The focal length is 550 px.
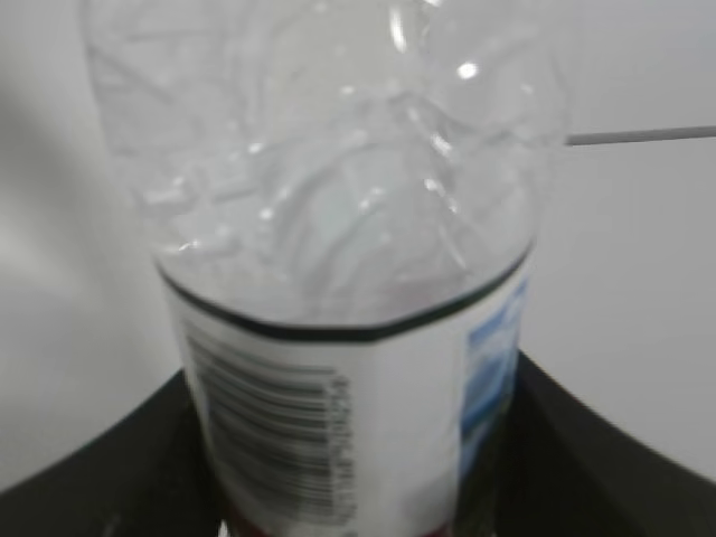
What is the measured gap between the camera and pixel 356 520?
0.232 feet

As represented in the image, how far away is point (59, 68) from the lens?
210 mm

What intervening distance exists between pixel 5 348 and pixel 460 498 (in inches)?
6.63

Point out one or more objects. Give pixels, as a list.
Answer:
- bottle (348,337)

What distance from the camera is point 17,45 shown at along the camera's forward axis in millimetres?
193

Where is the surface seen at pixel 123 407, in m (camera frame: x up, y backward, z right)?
(-0.066, -0.229, -0.098)

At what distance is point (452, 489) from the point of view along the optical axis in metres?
0.077

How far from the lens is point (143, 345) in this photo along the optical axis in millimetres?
242

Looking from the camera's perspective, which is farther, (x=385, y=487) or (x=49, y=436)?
(x=49, y=436)

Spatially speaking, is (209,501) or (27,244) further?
(27,244)

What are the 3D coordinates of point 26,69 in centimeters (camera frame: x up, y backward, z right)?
(6.3, -19.6, -11.9)

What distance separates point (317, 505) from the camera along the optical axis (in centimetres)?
7.0

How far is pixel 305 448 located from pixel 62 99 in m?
0.197

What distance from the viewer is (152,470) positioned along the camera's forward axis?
0.227 ft

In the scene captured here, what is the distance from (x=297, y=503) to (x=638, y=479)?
42mm

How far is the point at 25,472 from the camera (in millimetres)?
187

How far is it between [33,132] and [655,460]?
0.212 meters

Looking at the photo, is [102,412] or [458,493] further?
[102,412]
